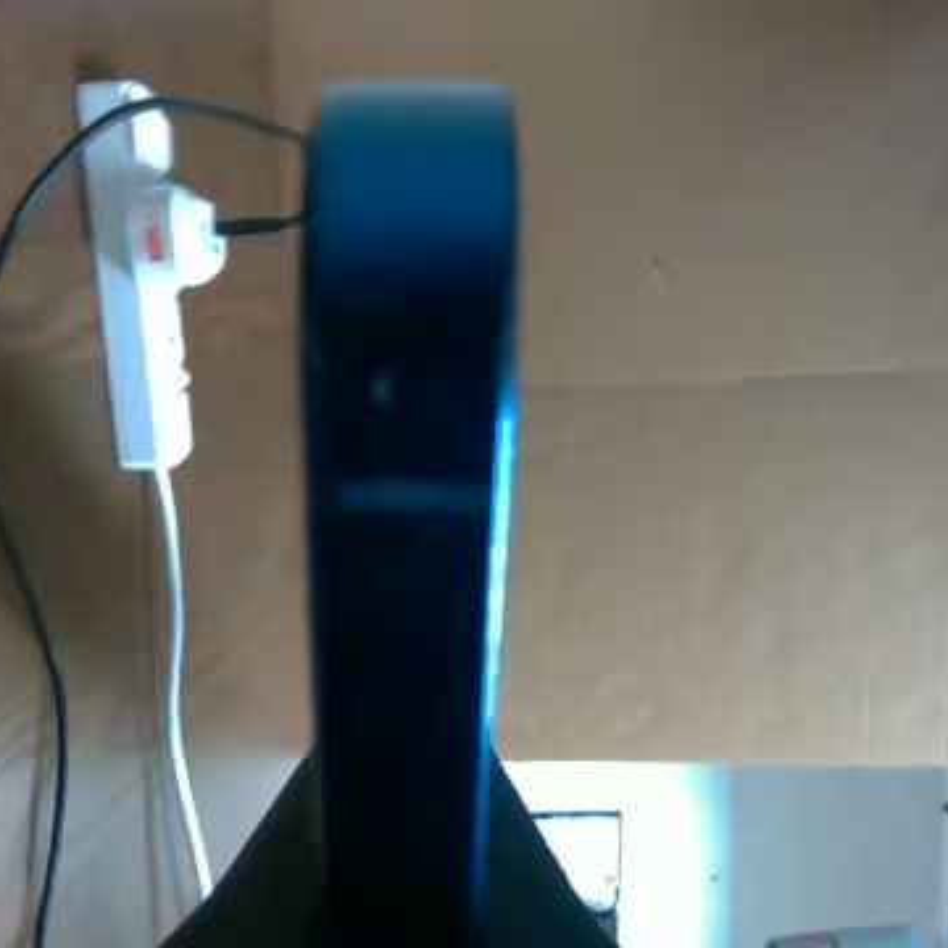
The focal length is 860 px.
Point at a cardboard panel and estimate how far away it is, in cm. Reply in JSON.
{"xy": [801, 396], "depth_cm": 82.8}
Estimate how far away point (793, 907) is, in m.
3.373
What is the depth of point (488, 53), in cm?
81.9
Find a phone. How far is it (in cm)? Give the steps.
Pixel: (406, 396)
Edge pixels: (309, 516), (501, 516)
Size in pixels = 501 - 309 = 192 px
Real size: about 1.2 cm
Distance from the camera = focal length * real size / size in pixels = 860 * 1.2 / 192 = 5.4 cm
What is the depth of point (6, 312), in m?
0.371
